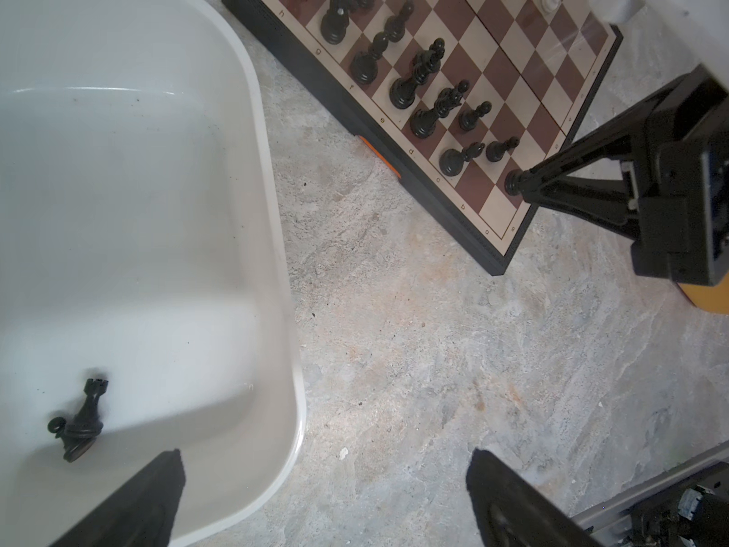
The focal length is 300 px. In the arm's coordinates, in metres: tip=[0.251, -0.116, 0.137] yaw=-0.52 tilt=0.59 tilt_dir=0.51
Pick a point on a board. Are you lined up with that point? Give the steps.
Board: pixel (530, 58)
Going straight down, the gripper lands at: (262, 374)
Error right in the picture ≈ 0.237 m
Error up in the picture ≈ 0.254 m
Picture right, in the arm's axes = (cos(yaw), sin(yaw)) = (cos(-0.52), sin(-0.52)) = (0.868, -0.497)
Picture up, in the arm's axes = (-sin(yaw), cos(yaw)) = (0.497, 0.868)
Move = error right × picture right + error up × picture up = 0.237 × (0.868, -0.497) + 0.254 × (0.497, 0.868) = (0.332, 0.103) m
New position = tip + move = (0.251, -0.116) + (0.332, 0.103) = (0.583, -0.013) m
Length of the move = √(0.332² + 0.103²) = 0.348 m
Lined up (within 0.02 m)? 0.348 ≥ 0.02, so no
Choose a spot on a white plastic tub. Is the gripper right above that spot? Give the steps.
White plastic tub: pixel (93, 242)
Going straight down, the gripper lands at: (262, 374)
Error right in the picture ≈ -0.101 m
Error up in the picture ≈ 0.082 m
Picture right, in the arm's axes = (cos(yaw), sin(yaw)) = (cos(-0.52), sin(-0.52)) = (0.868, -0.497)
Picture up, in the arm's axes = (-sin(yaw), cos(yaw)) = (0.497, 0.868)
Move = error right × picture right + error up × picture up = -0.101 × (0.868, -0.497) + 0.082 × (0.497, 0.868) = (-0.047, 0.121) m
New position = tip + move = (0.251, -0.116) + (-0.047, 0.121) = (0.204, 0.005) m
Length of the move = √((-0.047)² + 0.121²) = 0.130 m
Lined up (within 0.02 m)? 0.130 ≥ 0.02, so no
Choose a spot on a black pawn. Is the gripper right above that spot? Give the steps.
Black pawn: pixel (451, 162)
Going straight down, the gripper lands at: (262, 374)
Error right in the picture ≈ 0.143 m
Error up in the picture ≈ 0.150 m
Picture right, in the arm's axes = (cos(yaw), sin(yaw)) = (cos(-0.52), sin(-0.52)) = (0.868, -0.497)
Picture up, in the arm's axes = (-sin(yaw), cos(yaw)) = (0.497, 0.868)
Move = error right × picture right + error up × picture up = 0.143 × (0.868, -0.497) + 0.150 × (0.497, 0.868) = (0.199, 0.059) m
New position = tip + move = (0.251, -0.116) + (0.199, 0.059) = (0.450, -0.057) m
Length of the move = √(0.199² + 0.059²) = 0.208 m
Lined up (within 0.02 m)? 0.208 ≥ 0.02, so no
